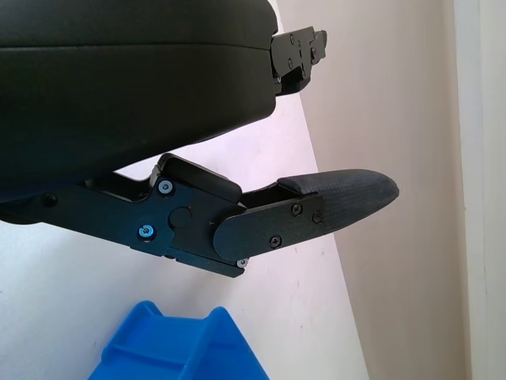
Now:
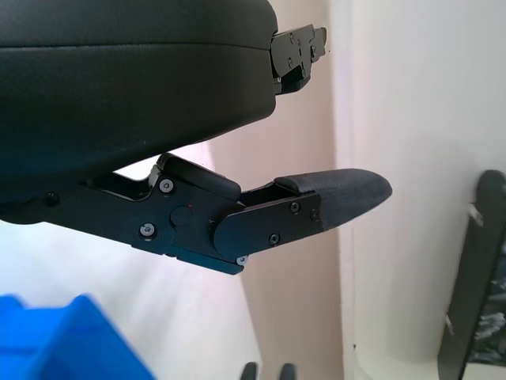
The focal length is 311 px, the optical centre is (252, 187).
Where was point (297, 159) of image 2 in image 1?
[406, 158]
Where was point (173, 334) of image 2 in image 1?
[287, 349]
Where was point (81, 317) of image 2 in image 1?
[220, 330]
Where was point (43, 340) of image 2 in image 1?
[188, 352]
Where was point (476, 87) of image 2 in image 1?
out of view
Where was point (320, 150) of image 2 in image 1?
[434, 146]
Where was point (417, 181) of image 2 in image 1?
out of view
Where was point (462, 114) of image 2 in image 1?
out of view
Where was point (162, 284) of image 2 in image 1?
[274, 296]
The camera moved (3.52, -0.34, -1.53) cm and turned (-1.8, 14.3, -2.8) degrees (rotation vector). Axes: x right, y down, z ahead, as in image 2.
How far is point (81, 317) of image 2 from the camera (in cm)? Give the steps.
Same point in image 1: (220, 330)
Lens distortion: small
Without the rotation = (220, 330) rotated by (1.8, -14.3, 2.8) degrees = (132, 323)
Disparity in x = 132 − 81 = 51 px
Pixels from centre = 132 − 252 = -120 px
Depth = (focal length × move right − pixels from centre × move ahead) ÷ disparity = (311 × 3.52 − (-120) × (-1.53)) ÷ 51 = (1094.72 − 183.6) ÷ 51 = 911.12 ÷ 51 = 17.9 cm
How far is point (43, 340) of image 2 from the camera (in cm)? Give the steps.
Same point in image 1: (188, 352)
Lens distortion: small
Without the rotation = (188, 352) rotated by (1.8, -14.3, 2.8) degrees = (94, 348)
Disparity in x = 94 − 43 = 51 px
Pixels from centre = 94 − 252 = -158 px
Depth = (focal length × move right − pixels from centre × move ahead) ÷ disparity = (311 × 3.52 − (-158) × (-1.53)) ÷ 51 = (1094.72 − 241.74) ÷ 51 = 852.98 ÷ 51 = 16.7 cm
